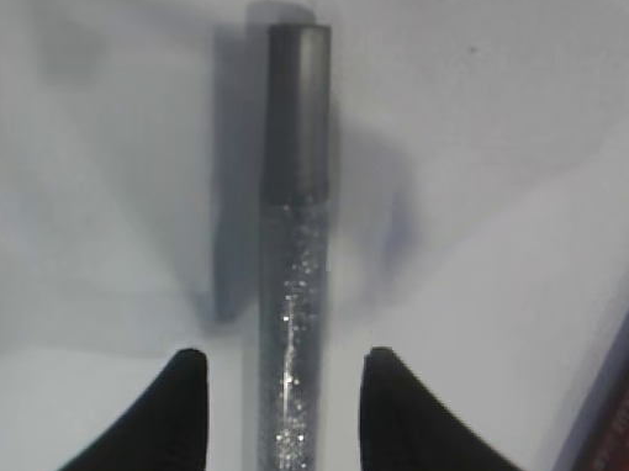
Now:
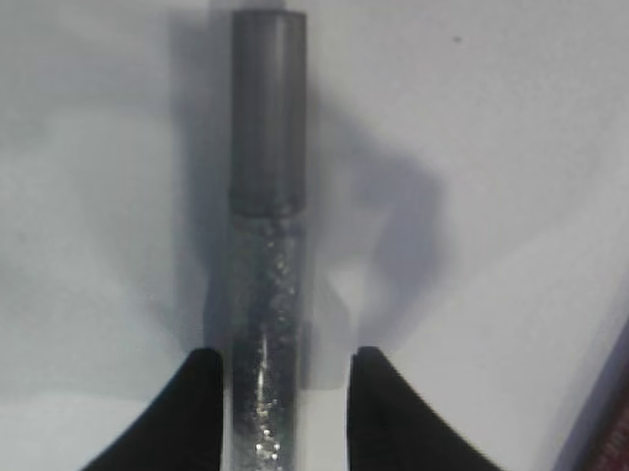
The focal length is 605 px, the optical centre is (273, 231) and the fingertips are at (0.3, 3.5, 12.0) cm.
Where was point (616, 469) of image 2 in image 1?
[621, 445]
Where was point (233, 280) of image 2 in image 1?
[264, 257]
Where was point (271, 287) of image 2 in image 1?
[296, 269]
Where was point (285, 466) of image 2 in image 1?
[306, 436]
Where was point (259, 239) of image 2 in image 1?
[285, 225]
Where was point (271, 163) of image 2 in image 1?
[297, 160]
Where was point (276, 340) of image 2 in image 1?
[299, 318]
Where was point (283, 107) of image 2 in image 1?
[310, 110]
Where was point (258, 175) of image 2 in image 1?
[285, 171]
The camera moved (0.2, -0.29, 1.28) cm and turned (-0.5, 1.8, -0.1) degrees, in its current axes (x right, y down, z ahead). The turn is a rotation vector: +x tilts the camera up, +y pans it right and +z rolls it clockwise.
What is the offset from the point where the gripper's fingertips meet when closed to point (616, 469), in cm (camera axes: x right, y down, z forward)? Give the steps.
Same point in image 1: (621, 445)
Lens distortion: small
Corrected for the turn = (621, 445) rotated by (0.5, -1.8, 0.1) degrees = (595, 436)
Disparity in y = 436 − 469 = -33 px
Pixels from centre = 436 − 231 = 205 px
Depth = (focal length × move down − pixels from centre × move ahead) ÷ disparity = (605 × (-0.29) − 205 × 1.28) ÷ (-33) = (-175.45 − 262.4) ÷ (-33) = -437.85 ÷ (-33) = 13.3 cm
Right of the camera = (x − centre x) × depth ÷ focal length = (616 − 273) × 13.3 ÷ 605 = 7.5 cm
Down from the camera = (y − centre y) × depth ÷ focal length = (469 − 231) × 13.3 ÷ 605 = 5.2 cm
Offset = (right, down, depth) − fingertips = (7.5, 5.2, 13.3) − (0.3, 3.5, 12.0) = (7.2, 1.7, 1.3) cm
Between the fingers? no
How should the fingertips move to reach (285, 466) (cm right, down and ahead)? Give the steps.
Same point in image 1: (306, 436)
Lens distortion: small
Corrected for the turn = (306, 436) rotated by (0.5, -1.8, 0.1) degrees = (287, 430)
Disparity in y = 430 − 466 = -36 px
Pixels from centre = 430 − 231 = 199 px
Depth = (focal length × move down − pixels from centre × move ahead) ÷ disparity = (605 × (-0.29) − 199 × 1.28) ÷ (-36) = (-175.45 − 254.72) ÷ (-36) = -430.17 ÷ (-36) = 11.9 cm
Right of the camera = (x − centre x) × depth ÷ focal length = (285 − 273) × 11.9 ÷ 605 = 0.2 cm
Down from the camera = (y − centre y) × depth ÷ focal length = (466 − 231) × 11.9 ÷ 605 = 4.6 cm
Offset = (right, down, depth) − fingertips = (0.2, 4.6, 11.9) − (0.3, 3.5, 12.0) = (-0.1, 1.1, -0.1) cm
Between the fingers? yes
